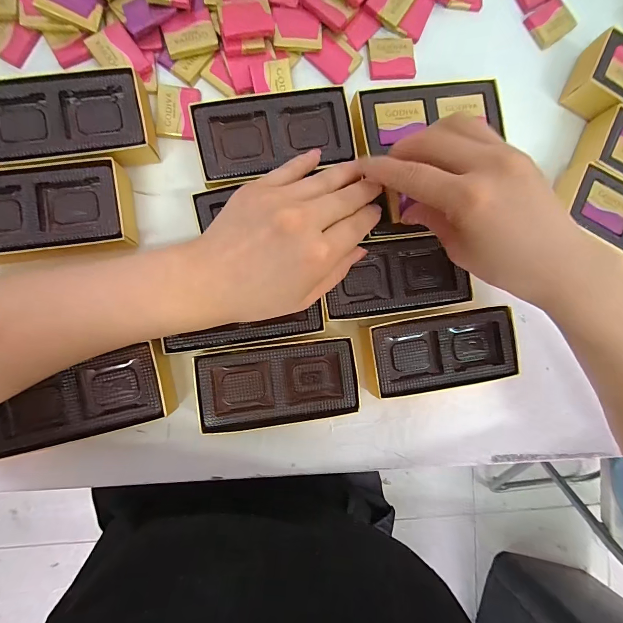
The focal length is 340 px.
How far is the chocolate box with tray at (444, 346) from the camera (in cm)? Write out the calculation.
Endpoints: (373, 363), (516, 340)
Physical size ≈ 11.6 cm
Size in pixels = √((516 − 373)² + (363 − 340)²) = 145 px
Distance = focal length × physical size / size in pixels = 340 × 11.6 / 145 = 27.2 cm
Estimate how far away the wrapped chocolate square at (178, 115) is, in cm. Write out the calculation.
Endpoints: (178, 86), (178, 139)
Physical size ≈ 4.1 cm
Size in pixels = 139 − 86 = 53 px
Distance = focal length × physical size / size in pixels = 340 × 4.1 / 53 = 26.3 cm
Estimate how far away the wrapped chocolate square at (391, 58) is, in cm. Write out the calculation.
Endpoints: (367, 57), (414, 58)
Physical size ≈ 3.9 cm
Size in pixels = √((414 − 367)² + (58 − 57)²) = 47 px
Distance = focal length × physical size / size in pixels = 340 × 3.9 / 47 = 28.2 cm
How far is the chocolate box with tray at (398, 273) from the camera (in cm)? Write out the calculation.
Endpoints: (325, 298), (469, 276)
Physical size ≈ 11.4 cm
Size in pixels = √((469 − 325)² + (298 − 276)²) = 146 px
Distance = focal length × physical size / size in pixels = 340 × 11.4 / 146 = 26.5 cm
